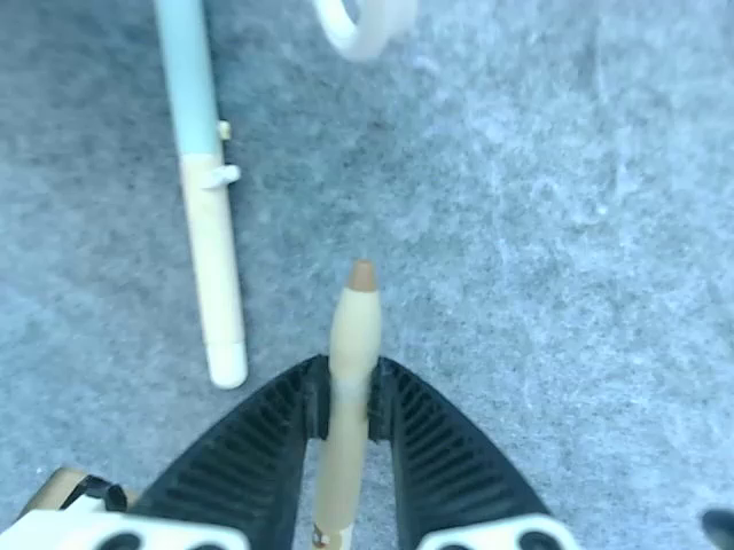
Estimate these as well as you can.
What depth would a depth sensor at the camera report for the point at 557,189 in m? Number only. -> 0.144
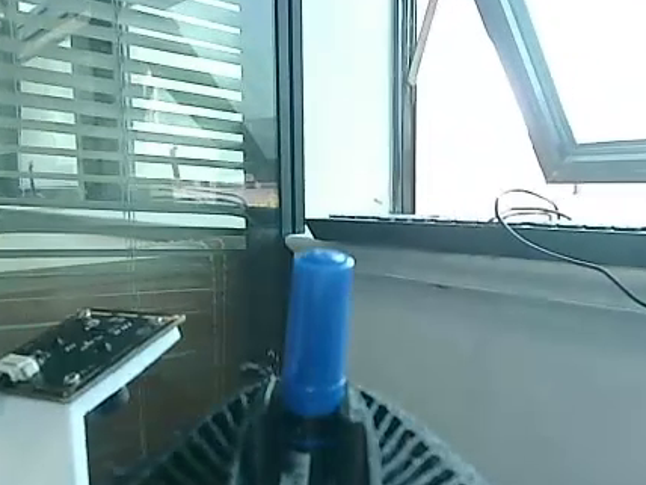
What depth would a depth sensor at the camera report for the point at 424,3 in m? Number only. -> 0.809
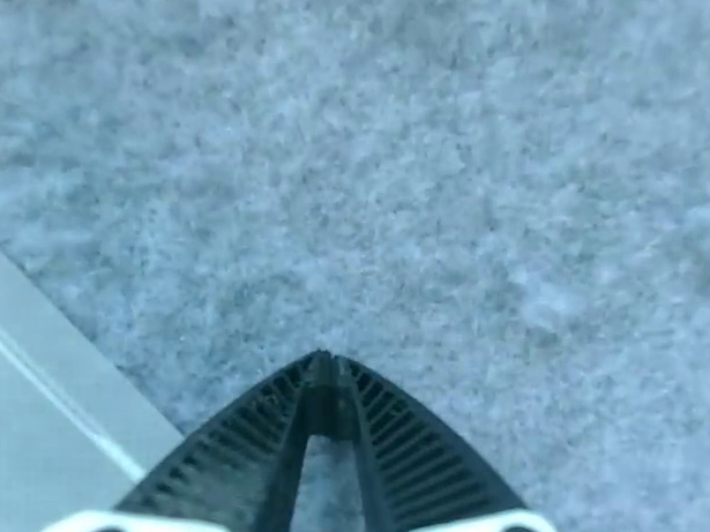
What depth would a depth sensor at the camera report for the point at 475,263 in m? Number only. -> 0.135
